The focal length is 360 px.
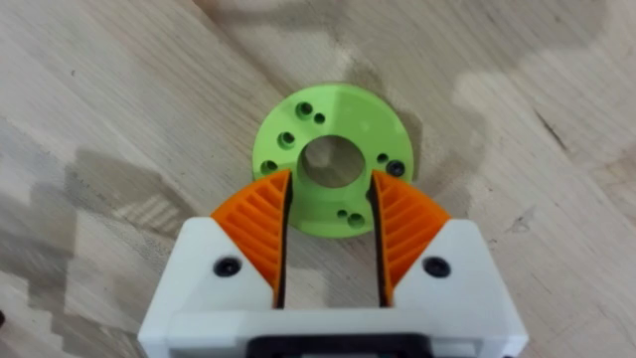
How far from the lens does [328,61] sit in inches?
7.83

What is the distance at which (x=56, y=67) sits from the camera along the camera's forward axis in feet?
0.70

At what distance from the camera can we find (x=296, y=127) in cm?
19.0

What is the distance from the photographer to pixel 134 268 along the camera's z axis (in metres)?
0.26

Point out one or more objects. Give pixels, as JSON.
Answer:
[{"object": "lime-green ring", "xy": [333, 130]}]

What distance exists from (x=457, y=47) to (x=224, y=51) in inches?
4.96

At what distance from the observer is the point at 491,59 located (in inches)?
7.54

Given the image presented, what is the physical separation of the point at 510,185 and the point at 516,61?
7.0 cm

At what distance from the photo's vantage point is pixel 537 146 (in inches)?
8.05

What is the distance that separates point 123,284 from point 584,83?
1.046 feet

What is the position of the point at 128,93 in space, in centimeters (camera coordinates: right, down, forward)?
(-11.5, -4.7, 21.5)

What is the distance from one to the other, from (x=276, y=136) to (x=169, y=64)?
0.08 metres

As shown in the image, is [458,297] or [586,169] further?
[586,169]

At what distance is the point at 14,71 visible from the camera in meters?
0.22

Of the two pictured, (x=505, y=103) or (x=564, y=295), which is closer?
(x=505, y=103)

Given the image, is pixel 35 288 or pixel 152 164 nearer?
pixel 152 164

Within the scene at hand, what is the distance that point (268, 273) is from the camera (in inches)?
5.63

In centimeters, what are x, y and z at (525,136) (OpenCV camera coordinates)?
(11.3, -2.1, 20.3)
